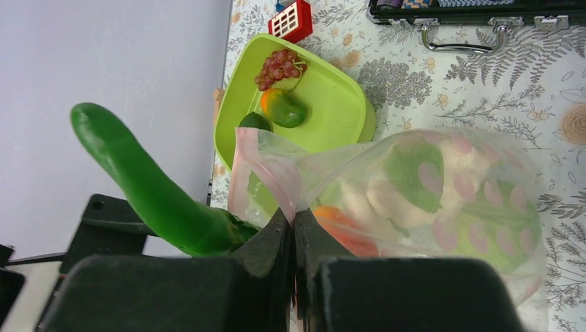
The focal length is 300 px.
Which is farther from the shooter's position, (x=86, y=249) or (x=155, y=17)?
(x=155, y=17)

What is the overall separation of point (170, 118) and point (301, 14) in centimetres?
45.1

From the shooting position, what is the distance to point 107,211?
227mm

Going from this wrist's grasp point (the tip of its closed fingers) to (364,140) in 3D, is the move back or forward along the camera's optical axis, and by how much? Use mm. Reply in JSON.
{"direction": "forward", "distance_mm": 292}

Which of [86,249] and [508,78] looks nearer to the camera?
[86,249]

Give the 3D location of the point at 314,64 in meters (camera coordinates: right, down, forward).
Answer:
(0.034, -0.196, 0.560)

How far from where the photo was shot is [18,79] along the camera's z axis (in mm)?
585

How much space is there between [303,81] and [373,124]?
21.1 cm

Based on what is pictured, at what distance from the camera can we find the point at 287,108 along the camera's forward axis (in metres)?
0.559

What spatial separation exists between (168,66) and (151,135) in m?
0.190

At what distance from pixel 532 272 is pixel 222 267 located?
1.376ft

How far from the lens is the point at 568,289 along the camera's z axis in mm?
314

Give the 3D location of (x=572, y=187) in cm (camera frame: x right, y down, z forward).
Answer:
(29.6, 2.0, 31.7)

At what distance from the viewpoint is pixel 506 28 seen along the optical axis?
1.115 ft

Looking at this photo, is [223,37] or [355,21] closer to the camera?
[355,21]

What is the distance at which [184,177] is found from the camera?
85.8 cm

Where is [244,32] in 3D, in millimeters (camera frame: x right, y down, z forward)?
(-129, -347, 756)

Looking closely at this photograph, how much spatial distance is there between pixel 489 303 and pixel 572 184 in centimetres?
39.8

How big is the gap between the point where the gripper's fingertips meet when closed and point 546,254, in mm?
340

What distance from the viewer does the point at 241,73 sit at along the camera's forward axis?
0.642 meters

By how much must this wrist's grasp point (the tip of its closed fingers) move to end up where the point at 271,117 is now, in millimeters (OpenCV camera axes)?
(-46, -120, 438)

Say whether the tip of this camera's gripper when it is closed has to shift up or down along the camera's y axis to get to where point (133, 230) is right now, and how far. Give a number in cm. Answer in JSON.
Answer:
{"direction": "down", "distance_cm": 2.8}

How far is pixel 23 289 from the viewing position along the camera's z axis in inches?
8.06

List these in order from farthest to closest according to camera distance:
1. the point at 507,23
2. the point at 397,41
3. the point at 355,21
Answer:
the point at 355,21 → the point at 397,41 → the point at 507,23

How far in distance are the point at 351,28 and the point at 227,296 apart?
57.3 centimetres

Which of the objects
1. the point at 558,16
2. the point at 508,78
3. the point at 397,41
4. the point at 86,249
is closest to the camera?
the point at 86,249

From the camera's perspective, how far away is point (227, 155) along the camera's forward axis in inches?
26.19
